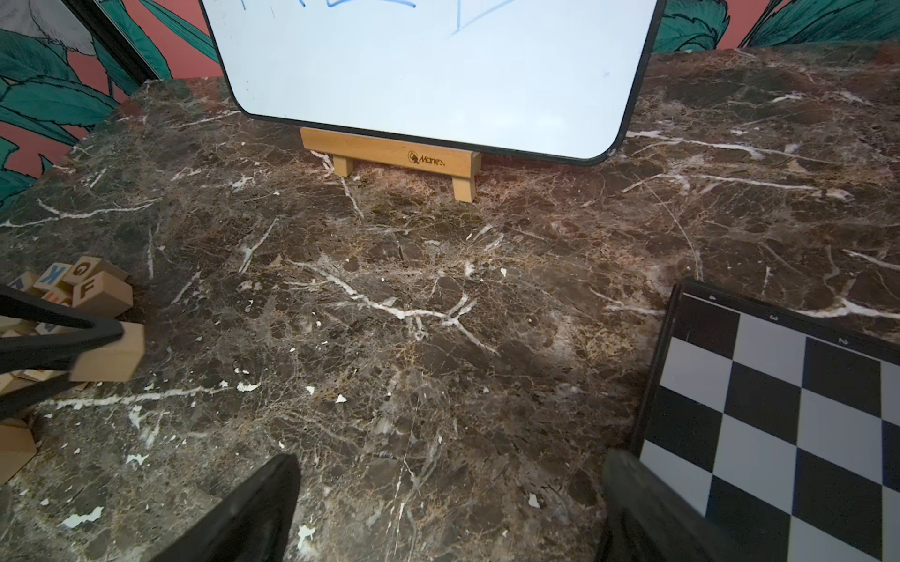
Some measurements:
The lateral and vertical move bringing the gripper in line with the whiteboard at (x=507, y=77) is 0.047m right and 0.116m up.
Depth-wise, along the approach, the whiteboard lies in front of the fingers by 0.229m.
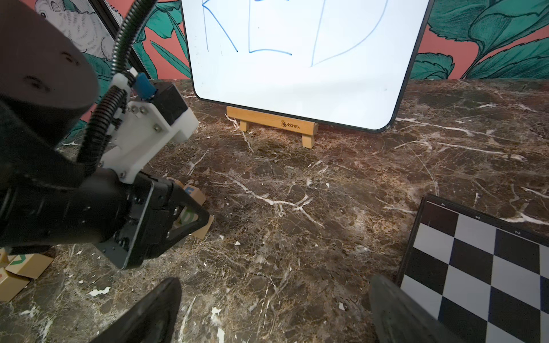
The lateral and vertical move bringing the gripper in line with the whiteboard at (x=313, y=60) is 0.064m right and 0.105m up.
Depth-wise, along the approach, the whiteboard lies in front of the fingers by 0.289m.
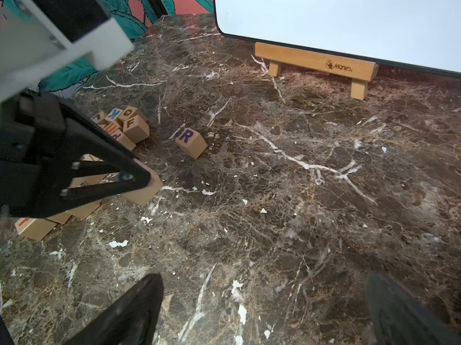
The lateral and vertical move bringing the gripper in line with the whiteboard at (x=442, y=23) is 0.188m right and 0.114m up.
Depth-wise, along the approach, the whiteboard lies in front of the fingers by 0.196m.
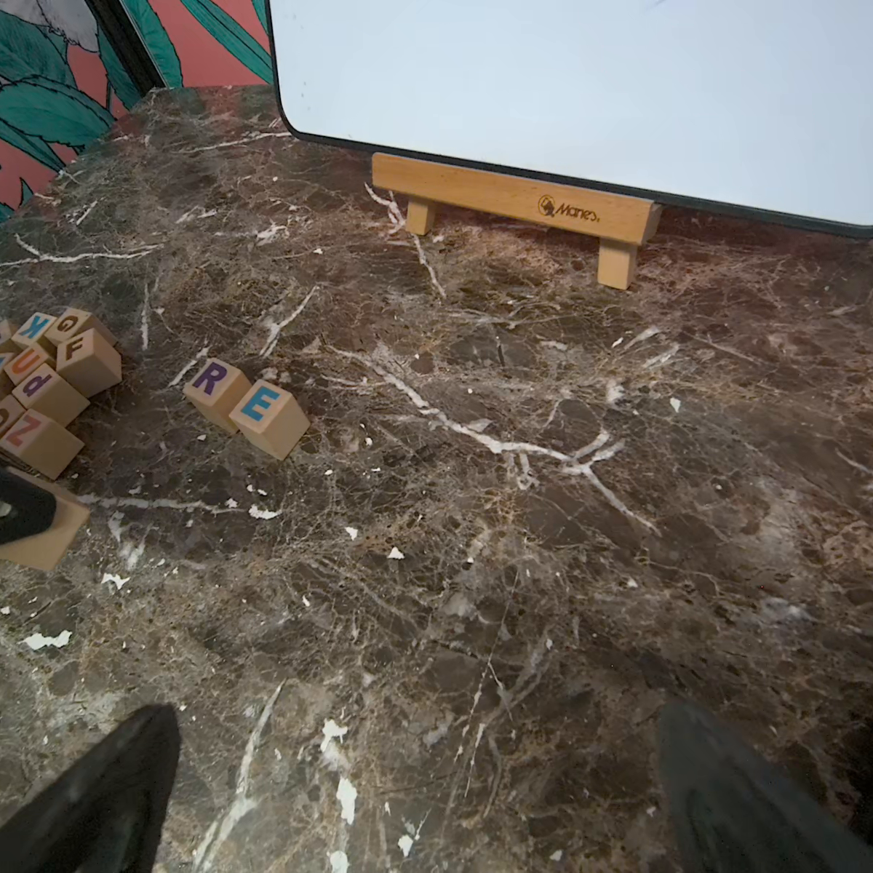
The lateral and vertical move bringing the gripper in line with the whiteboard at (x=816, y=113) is 0.180m right and 0.115m up.
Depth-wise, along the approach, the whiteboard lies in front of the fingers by 0.198m.
